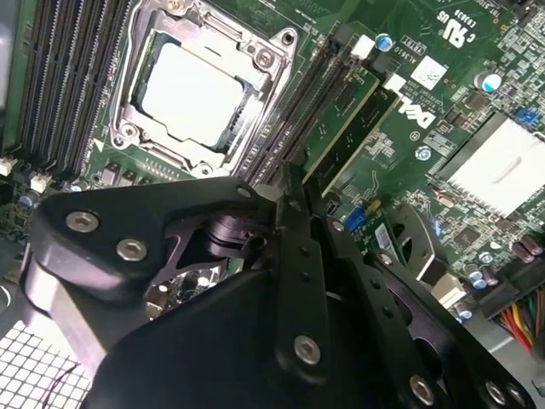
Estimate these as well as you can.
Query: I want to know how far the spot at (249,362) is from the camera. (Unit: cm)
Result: About 6.3 centimetres from the camera.
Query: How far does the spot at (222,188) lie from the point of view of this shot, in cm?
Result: 11.0 centimetres, roughly.
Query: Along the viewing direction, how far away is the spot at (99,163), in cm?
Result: The spot at (99,163) sits about 20.2 centimetres away.
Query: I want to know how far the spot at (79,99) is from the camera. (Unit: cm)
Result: 18.2 centimetres or so.
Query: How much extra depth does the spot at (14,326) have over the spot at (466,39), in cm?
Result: 4.8 centimetres.
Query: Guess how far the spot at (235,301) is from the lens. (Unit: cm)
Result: Maybe 7.5 centimetres.
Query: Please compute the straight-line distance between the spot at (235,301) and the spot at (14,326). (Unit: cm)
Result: approx 20.2 centimetres
